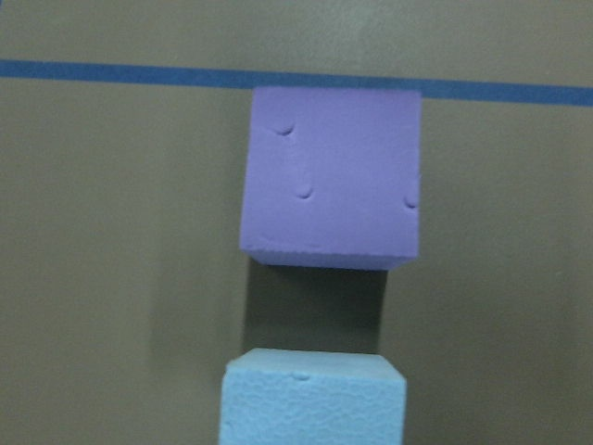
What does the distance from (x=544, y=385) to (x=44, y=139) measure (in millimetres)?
271

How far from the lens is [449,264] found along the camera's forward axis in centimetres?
20.3

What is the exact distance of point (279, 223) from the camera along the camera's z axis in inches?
5.83

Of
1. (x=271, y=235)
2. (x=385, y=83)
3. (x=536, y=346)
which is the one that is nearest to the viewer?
(x=271, y=235)

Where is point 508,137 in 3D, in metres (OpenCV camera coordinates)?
(0.105, -0.041, 0.213)

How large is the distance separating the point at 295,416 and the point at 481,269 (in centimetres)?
11.7

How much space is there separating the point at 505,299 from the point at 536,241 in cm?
3.2

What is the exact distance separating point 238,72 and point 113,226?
102 mm

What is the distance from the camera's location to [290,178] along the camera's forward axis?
150 mm

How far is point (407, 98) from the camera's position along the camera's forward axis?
0.504ft

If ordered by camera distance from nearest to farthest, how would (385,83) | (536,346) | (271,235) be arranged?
(271,235) → (536,346) → (385,83)

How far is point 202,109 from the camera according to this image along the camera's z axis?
222 mm

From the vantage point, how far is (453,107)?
217mm

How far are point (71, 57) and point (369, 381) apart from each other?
221 millimetres

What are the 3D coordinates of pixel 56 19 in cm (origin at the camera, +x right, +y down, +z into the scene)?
(-13.2, -11.1, 23.4)

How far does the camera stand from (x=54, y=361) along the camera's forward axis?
202 mm

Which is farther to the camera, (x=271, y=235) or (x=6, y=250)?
(x=6, y=250)

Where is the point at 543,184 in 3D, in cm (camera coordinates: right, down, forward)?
(12.0, -1.8, 20.8)

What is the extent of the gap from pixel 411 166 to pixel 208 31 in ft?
0.474

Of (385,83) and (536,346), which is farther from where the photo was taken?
(385,83)

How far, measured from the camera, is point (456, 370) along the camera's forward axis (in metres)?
0.195

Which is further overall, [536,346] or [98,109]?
[98,109]

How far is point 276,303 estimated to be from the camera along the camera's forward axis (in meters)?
0.203
